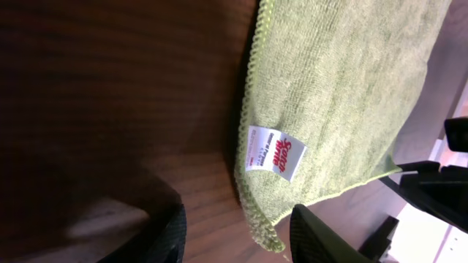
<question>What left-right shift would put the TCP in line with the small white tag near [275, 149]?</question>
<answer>21 mm to the right</answer>
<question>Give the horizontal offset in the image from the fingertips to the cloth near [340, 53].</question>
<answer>64 mm to the right</answer>
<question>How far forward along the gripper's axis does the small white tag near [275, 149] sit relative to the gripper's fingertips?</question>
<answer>approx. 34 mm</answer>
